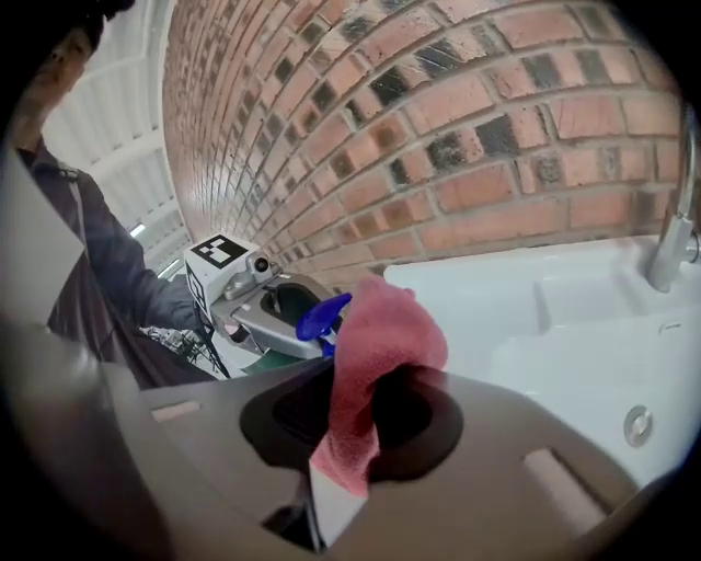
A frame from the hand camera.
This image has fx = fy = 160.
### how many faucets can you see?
there's one faucet.

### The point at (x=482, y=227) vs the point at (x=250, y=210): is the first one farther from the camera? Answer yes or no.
no

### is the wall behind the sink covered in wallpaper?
no, it's a brick wall.

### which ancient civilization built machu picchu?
the inca

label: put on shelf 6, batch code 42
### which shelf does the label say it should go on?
shelf 6

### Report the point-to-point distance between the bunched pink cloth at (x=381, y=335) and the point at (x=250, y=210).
71.3 cm

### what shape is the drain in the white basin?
the drain is round.

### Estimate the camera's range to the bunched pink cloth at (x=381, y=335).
8.3 cm

